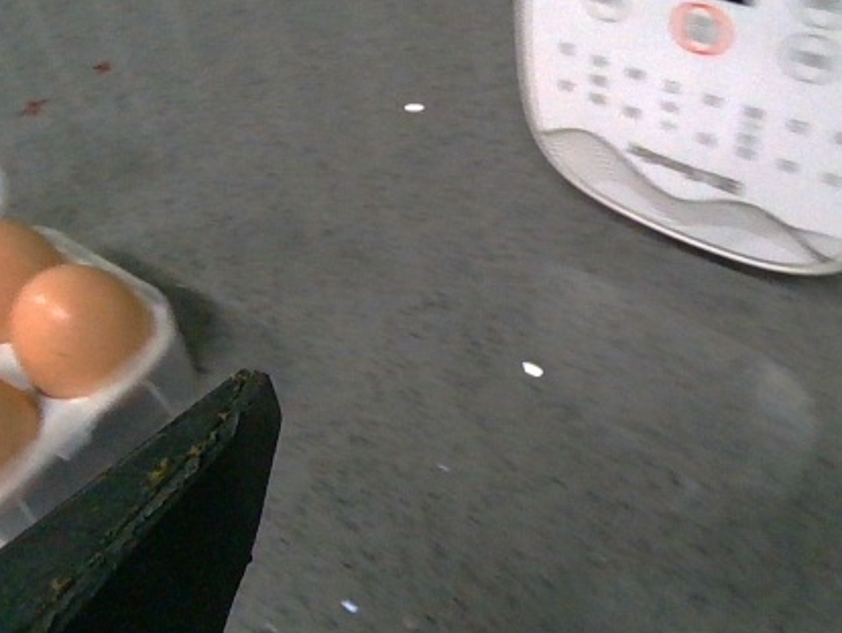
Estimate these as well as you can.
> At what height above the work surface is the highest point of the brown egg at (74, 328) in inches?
2.3 inches.
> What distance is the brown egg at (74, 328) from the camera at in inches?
10.5 inches.
